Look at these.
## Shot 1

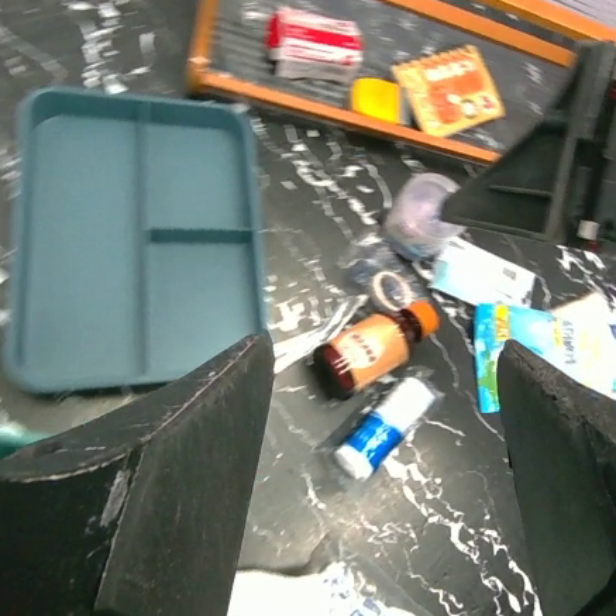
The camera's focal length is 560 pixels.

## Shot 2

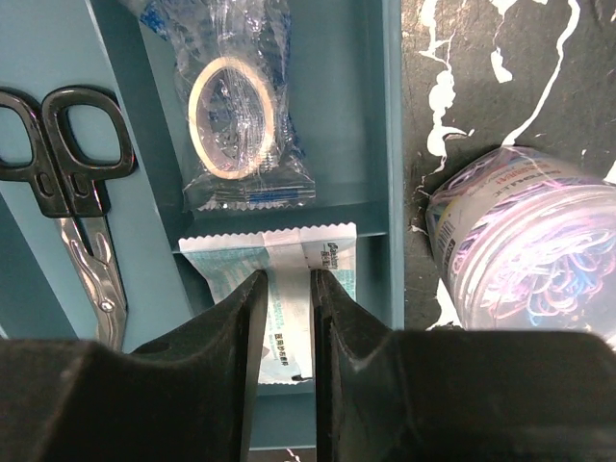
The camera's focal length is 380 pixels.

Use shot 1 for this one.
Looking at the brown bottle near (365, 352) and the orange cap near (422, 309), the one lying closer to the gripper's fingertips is the brown bottle.
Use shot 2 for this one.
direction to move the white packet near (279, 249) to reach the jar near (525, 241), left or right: right
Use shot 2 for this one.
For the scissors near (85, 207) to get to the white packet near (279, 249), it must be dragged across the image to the right.
